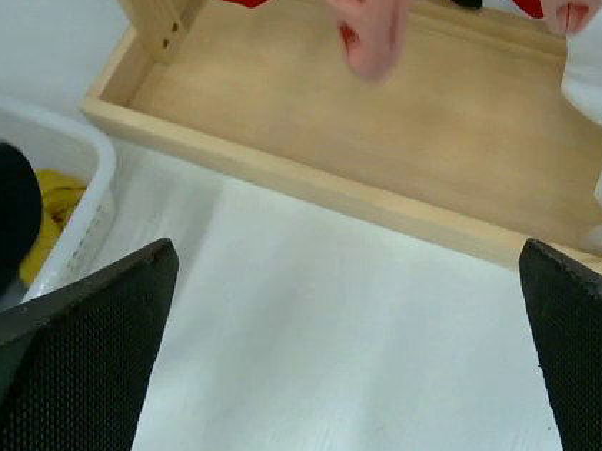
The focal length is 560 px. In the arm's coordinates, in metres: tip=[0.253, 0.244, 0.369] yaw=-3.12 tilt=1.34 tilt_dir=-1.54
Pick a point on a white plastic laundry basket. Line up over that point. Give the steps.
White plastic laundry basket: pixel (53, 142)
Spot straight below the gripper: (367, 388)
Error right in the image ≈ -0.272 m
Error up in the image ≈ 0.192 m
Image right, in the arm's axes = (cos(yaw), sin(yaw)) = (cos(-3.12), sin(-3.12)) = (-1.000, -0.022)
Image up, in the arm's axes = (-sin(yaw), cos(yaw)) = (0.022, -1.000)
Move = error right · image right + error up · image up = -0.272 · (-1.000, -0.022) + 0.192 · (0.022, -1.000) = (0.276, -0.186) m
Target = tip + move = (0.253, 0.244) + (0.276, -0.186) = (0.529, 0.058) m
Distance to move = √(0.276² + (-0.186)²) = 0.333 m
Lined up already (within 0.02 m)? 0.333 ≥ 0.02, so no
